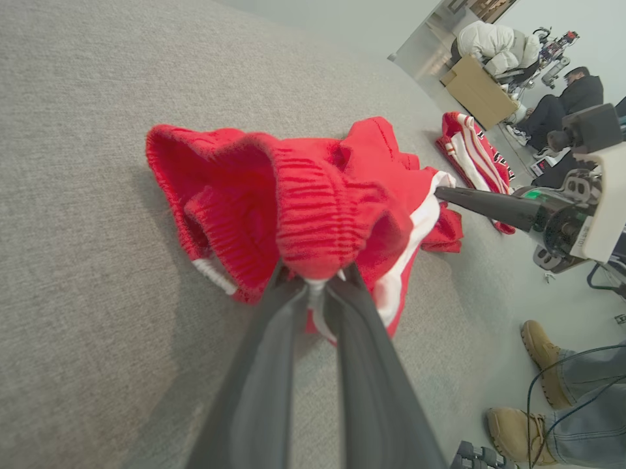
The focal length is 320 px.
By how much does the camera's distance to the cardboard box at 478,91 exceed its distance to the spot at pixel 432,298? Tell me briefly.
2.264 m behind.
Give me the depth of the spot at pixel 530,312. Tell me briefly.
That's 1.228 m.
How far does the spot at pixel 335,21 lie from the point of view of this shot? Tell me briefly.
About 0.876 m from the camera.
